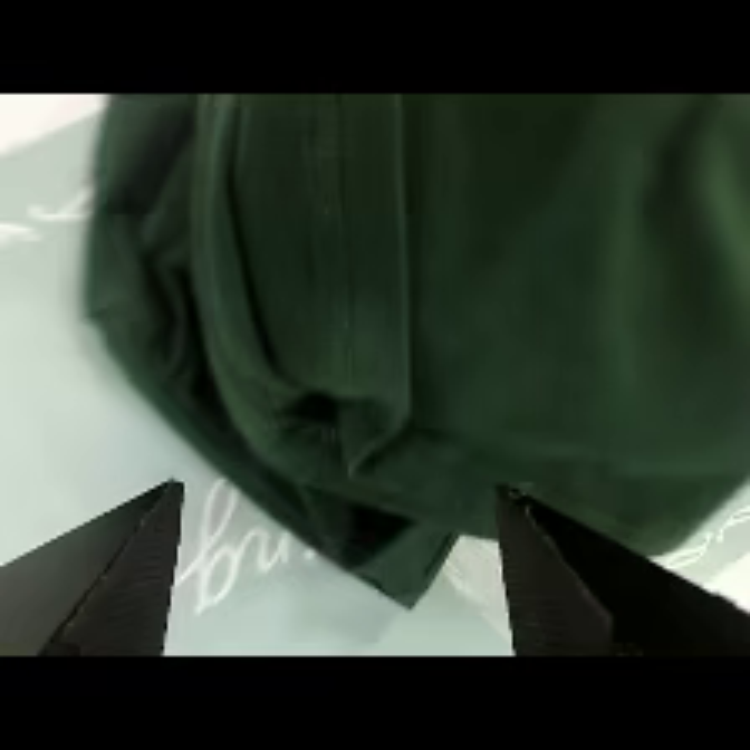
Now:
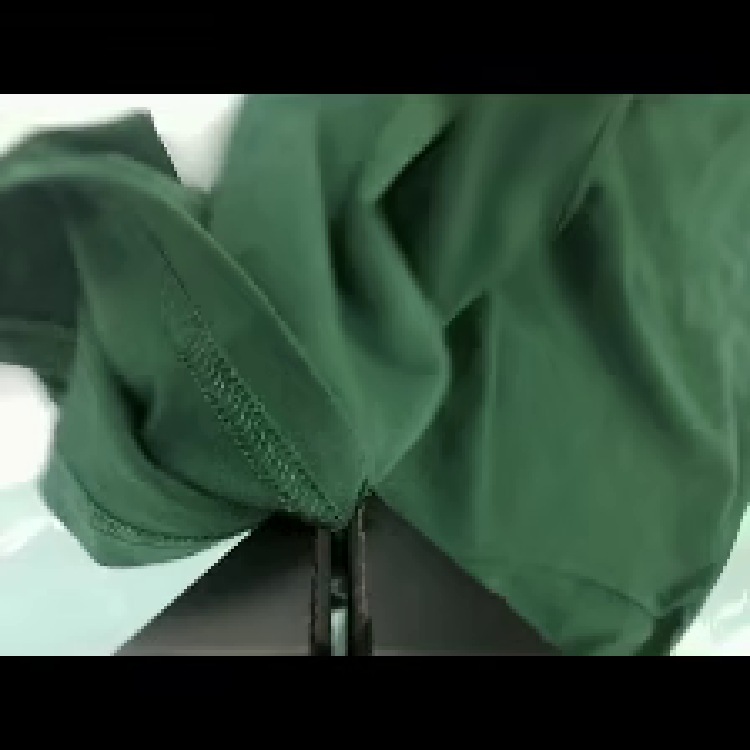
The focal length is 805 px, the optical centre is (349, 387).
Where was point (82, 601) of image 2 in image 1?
out of view
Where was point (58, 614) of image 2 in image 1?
out of view
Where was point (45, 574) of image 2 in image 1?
out of view
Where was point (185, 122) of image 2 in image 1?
out of view
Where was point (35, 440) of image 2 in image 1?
out of view
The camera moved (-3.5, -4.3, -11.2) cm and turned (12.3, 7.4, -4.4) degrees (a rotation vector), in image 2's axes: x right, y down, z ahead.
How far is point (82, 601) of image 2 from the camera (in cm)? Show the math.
In image 1: out of view, so can't triangulate
Depth: about 30.2 cm
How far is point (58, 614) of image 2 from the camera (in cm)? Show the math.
In image 1: out of view, so can't triangulate
Depth: about 29.8 cm
